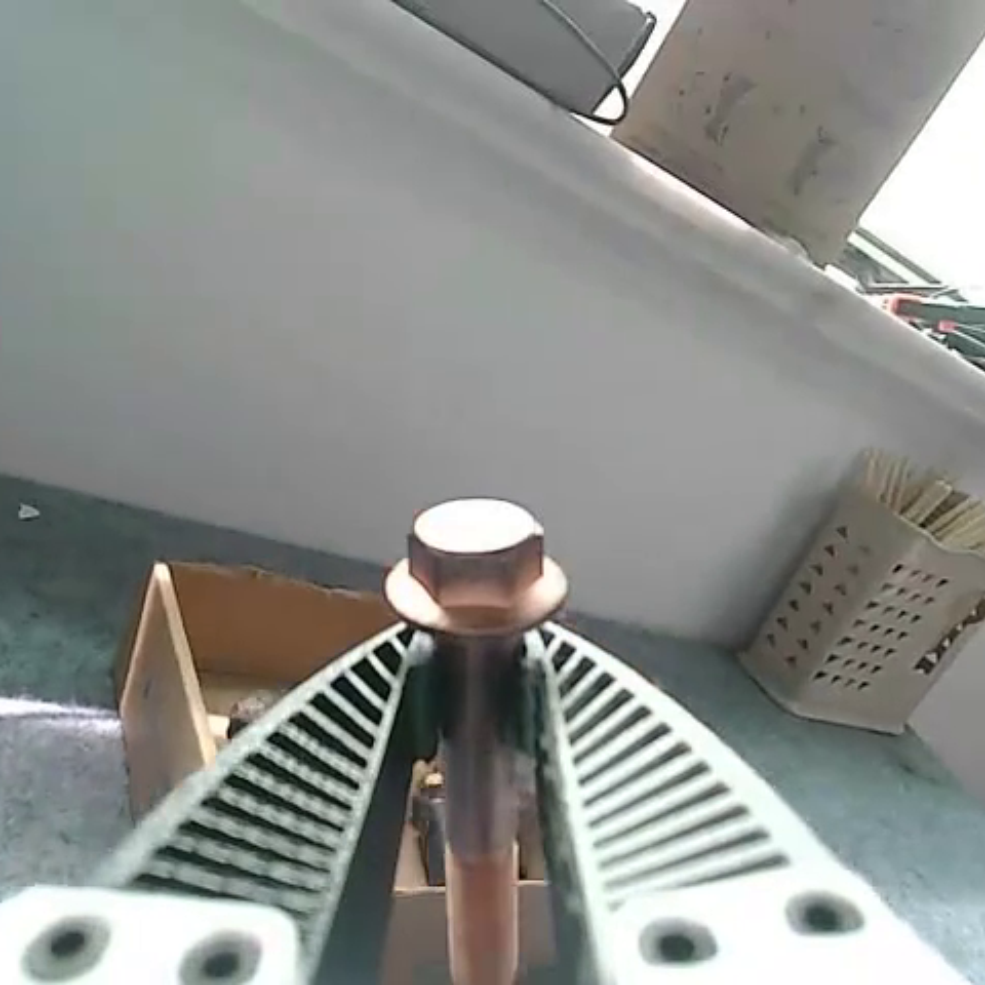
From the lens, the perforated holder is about 643 millimeters away.
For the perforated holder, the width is 138 millimeters.
